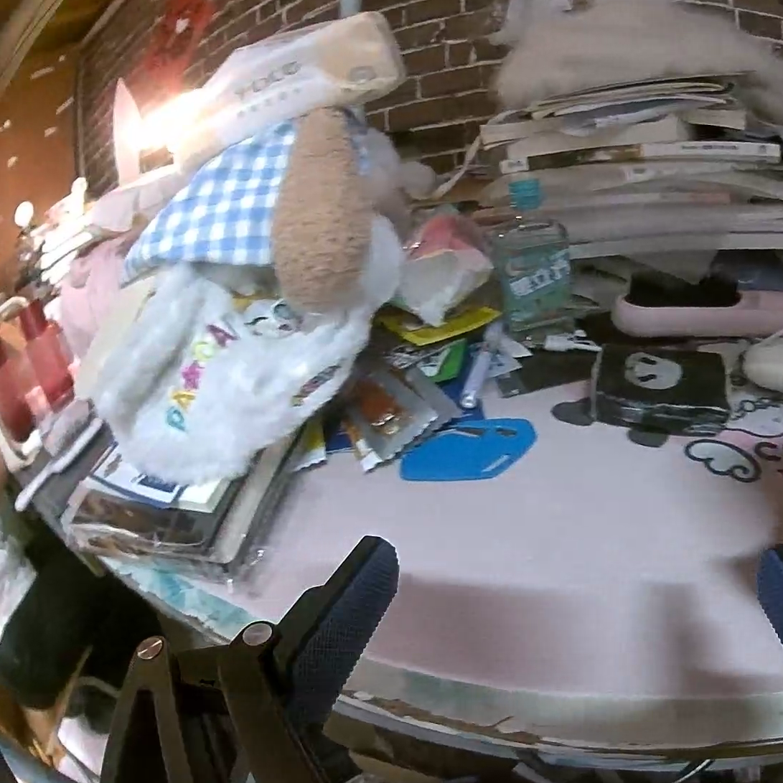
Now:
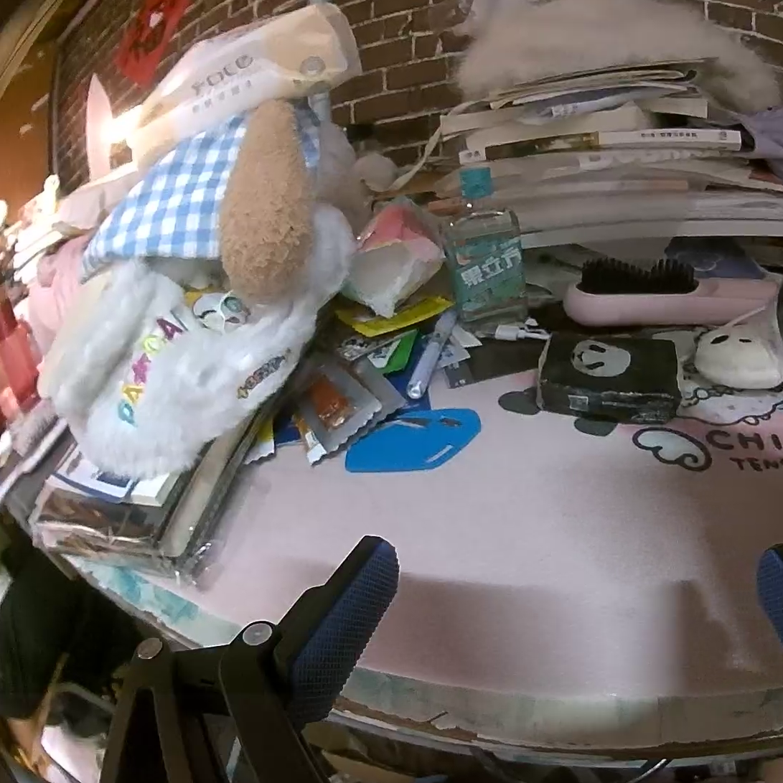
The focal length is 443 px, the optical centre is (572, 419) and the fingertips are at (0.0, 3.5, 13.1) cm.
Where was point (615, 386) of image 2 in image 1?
[667, 398]
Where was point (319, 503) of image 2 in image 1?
[373, 511]
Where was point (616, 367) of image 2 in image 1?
[667, 380]
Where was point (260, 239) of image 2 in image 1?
[319, 248]
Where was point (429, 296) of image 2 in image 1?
[476, 305]
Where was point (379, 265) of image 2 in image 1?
[427, 274]
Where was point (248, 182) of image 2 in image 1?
[303, 190]
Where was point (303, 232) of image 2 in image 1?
[361, 242]
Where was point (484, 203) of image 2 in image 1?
[534, 214]
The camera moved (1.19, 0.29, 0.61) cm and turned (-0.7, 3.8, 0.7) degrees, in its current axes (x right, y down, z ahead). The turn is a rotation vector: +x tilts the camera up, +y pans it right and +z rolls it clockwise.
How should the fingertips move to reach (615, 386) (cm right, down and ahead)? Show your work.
In image 1: (667, 398)
Lens distortion: too large to triangulate
Estimated depth ≈ 22.4 cm
Right of the camera = (x − centre x) × depth ÷ focal length = (615 − 572) × 22.4 ÷ 443 = 2.2 cm
Down from the camera = (y − centre y) × depth ÷ focal length = (386 − 419) × 22.4 ÷ 443 = -1.7 cm
From the fingertips = (right, down, depth) − fingertips = (2.2, -1.7, 22.4) − (0.0, 3.5, 13.1) = (2.2, -5.2, 9.3) cm
Between the fingers? no
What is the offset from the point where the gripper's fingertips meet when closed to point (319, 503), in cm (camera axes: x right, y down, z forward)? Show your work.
In image 1: (373, 511)
Lens distortion: too large to triangulate
Estimated depth ≈ 17.9 cm
Right of the camera ≈ -11.8 cm
Down from the camera ≈ 3.9 cm
From the fingertips = (right, down, depth) − fingertips = (-11.8, 3.9, 17.9) − (0.0, 3.5, 13.1) = (-11.8, 0.4, 4.8) cm
Between the fingers? no
